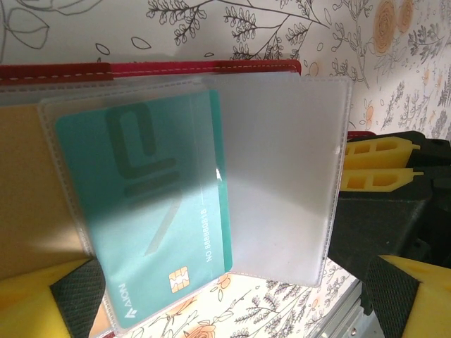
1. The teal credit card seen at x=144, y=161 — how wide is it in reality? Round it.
0.05 metres.
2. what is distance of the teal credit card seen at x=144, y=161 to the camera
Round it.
0.09 metres.
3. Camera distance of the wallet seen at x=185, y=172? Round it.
0.09 metres.
